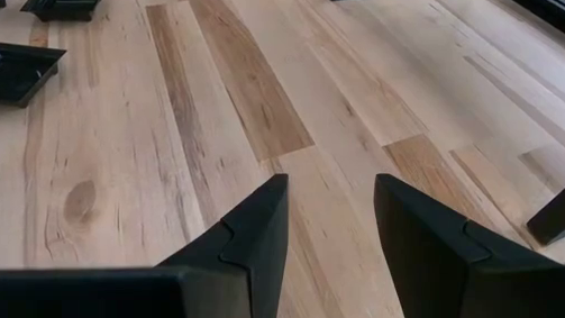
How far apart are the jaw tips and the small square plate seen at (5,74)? approximately 30.6 centimetres
